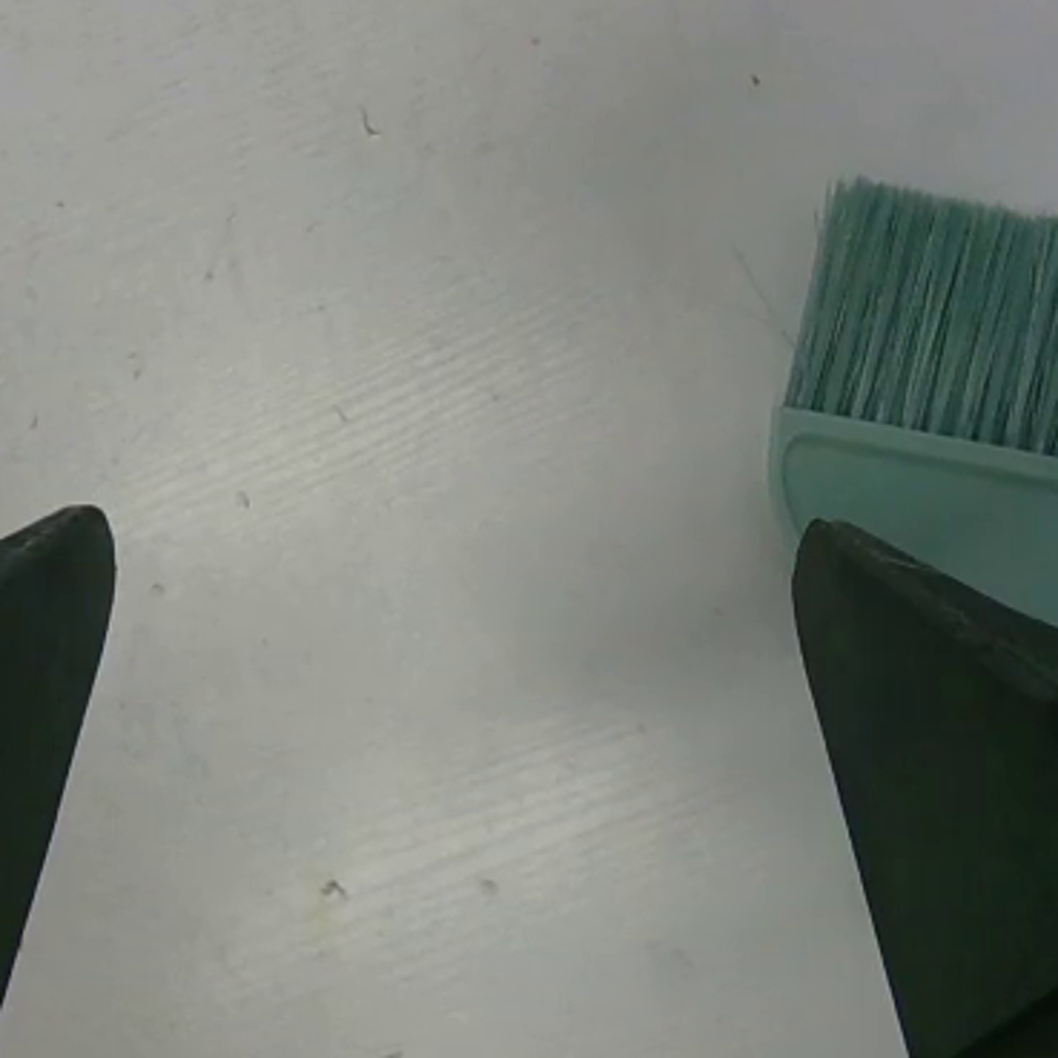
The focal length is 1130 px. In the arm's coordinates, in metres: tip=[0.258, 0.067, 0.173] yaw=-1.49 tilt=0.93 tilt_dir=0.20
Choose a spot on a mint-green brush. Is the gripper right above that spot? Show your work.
Mint-green brush: pixel (1027, 388)
Spot straight below the gripper: (557, 494)
Offset right in the picture ≈ 0.127 m
Offset up in the picture ≈ 0.030 m
Picture right, in the arm's axes = (cos(yaw), sin(yaw)) = (cos(-1.49), sin(-1.49)) = (0.081, -0.997)
Picture up, in the arm's axes = (-sin(yaw), cos(yaw)) = (0.997, 0.081)
Move = offset right × picture right + offset up × picture up = 0.127 × (0.081, -0.997) + 0.030 × (0.997, 0.081) = (0.040, -0.124) m
Target = tip + move = (0.258, 0.067) + (0.040, -0.124) = (0.298, -0.057) m
Length of the move = √(0.040² + (-0.124)²) = 0.130 m
Lined up (within 0.02 m)? 0.130 ≥ 0.02, so no
